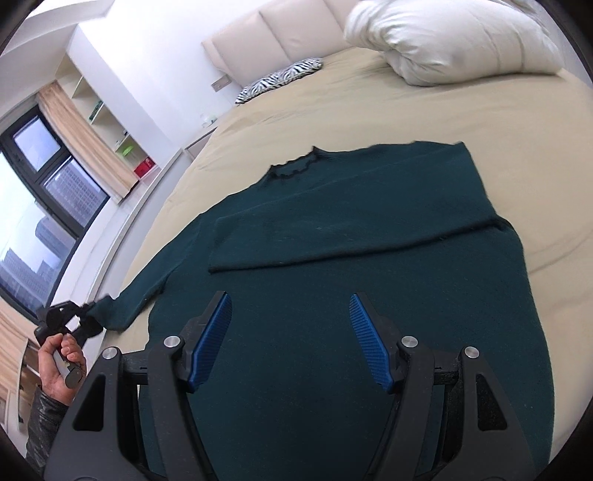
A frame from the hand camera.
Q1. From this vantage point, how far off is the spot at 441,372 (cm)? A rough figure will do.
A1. ~6 centimeters.

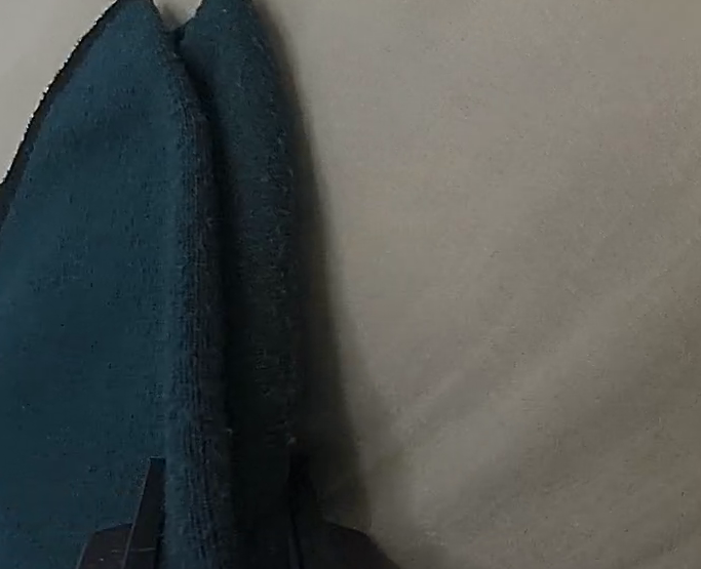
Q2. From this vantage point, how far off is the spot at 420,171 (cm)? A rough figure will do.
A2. ~12 centimeters.

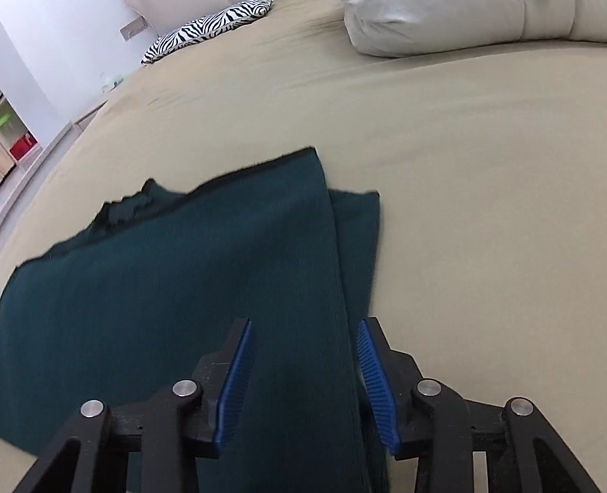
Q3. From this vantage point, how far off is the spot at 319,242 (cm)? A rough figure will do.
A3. ~26 centimeters.

